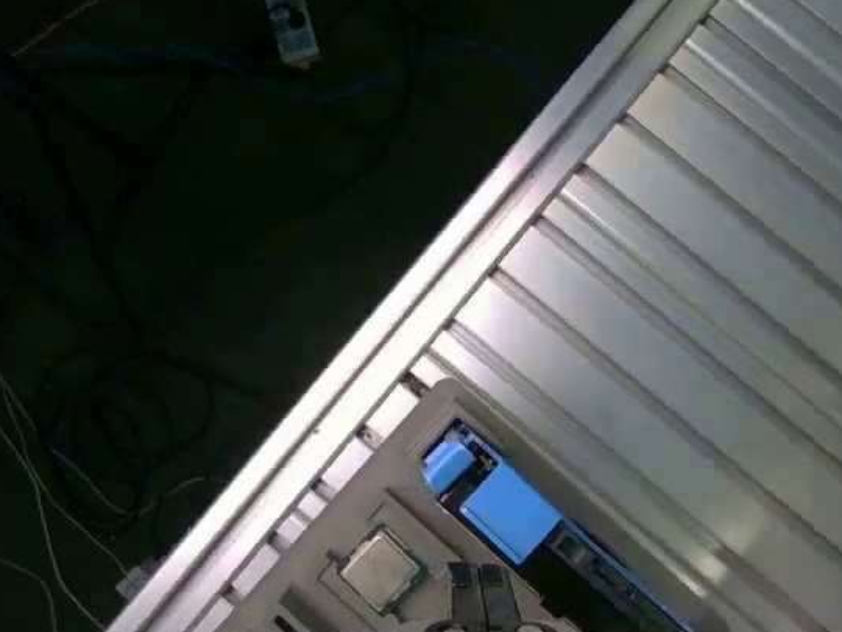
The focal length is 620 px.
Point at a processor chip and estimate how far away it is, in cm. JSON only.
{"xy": [379, 570], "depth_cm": 33.2}
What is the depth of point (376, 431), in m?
0.355
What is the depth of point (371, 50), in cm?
121.6
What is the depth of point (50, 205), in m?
1.202
